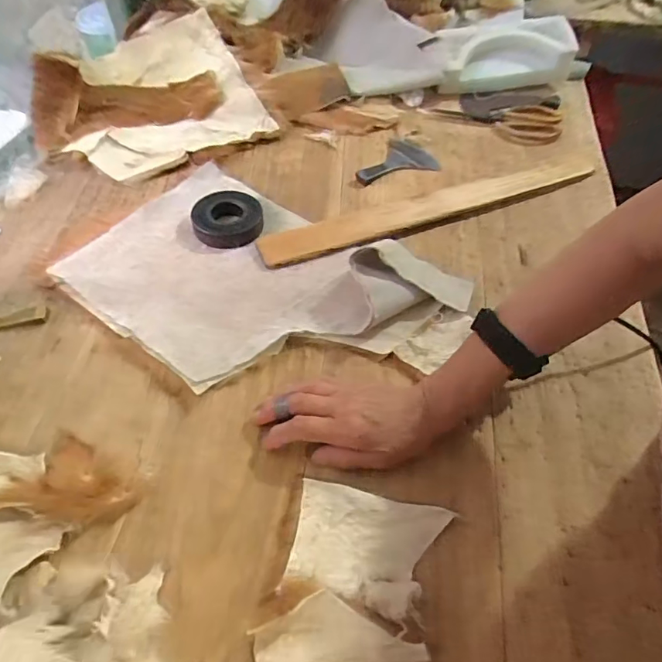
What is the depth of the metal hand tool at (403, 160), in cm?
75.2
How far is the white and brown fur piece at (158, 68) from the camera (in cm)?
75.6
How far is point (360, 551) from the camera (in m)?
0.371
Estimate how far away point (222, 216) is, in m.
0.616
